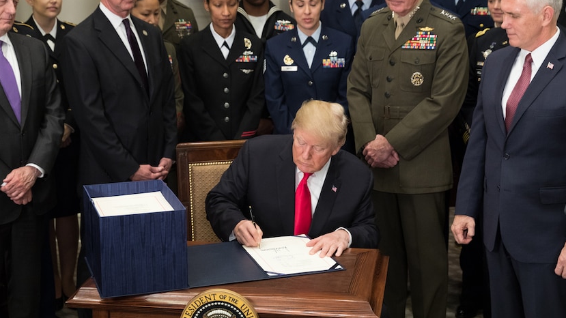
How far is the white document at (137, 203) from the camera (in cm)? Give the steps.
Endpoints: (95, 208), (167, 200)
Real size ≈ 20.6 cm
Size in pixels = √((167 - 95)² + (208 - 200)²) = 72 px
Focal length ≈ 740 px
Distance from the camera = focal length · real size / size in pixels = 740 · 20.6 / 72 = 211.7 cm
